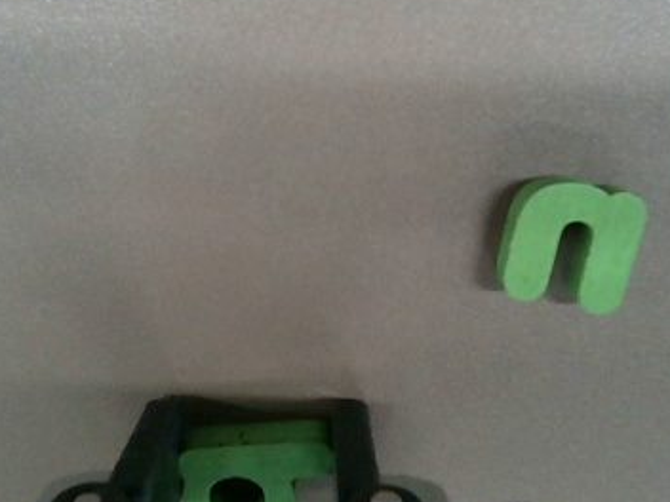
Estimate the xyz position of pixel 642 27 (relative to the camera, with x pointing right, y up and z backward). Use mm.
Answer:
(57, 42, -136)

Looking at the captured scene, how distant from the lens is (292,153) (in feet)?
0.472

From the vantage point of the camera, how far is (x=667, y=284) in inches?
5.91

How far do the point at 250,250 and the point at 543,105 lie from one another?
6.4 cm

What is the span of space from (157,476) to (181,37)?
0.082 metres

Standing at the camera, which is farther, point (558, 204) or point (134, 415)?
point (134, 415)

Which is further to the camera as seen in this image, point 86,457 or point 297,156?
point 86,457

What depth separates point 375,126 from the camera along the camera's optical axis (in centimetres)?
14.2

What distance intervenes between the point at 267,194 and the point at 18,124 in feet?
0.171

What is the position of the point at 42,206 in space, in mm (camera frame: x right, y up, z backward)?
(-60, 9, -148)

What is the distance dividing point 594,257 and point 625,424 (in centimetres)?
4.1

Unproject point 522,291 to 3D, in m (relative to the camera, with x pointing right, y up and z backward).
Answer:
(0.035, -0.008, -0.143)

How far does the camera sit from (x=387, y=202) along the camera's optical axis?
146 mm

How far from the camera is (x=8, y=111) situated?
143 millimetres

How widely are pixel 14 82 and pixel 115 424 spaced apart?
7.6 centimetres

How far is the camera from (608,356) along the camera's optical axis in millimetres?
155

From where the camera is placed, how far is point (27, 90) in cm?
14.1

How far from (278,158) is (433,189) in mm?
31

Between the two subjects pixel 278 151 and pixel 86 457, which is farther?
pixel 86 457

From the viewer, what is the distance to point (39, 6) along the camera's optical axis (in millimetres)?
137

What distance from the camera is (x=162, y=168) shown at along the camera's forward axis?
145 millimetres
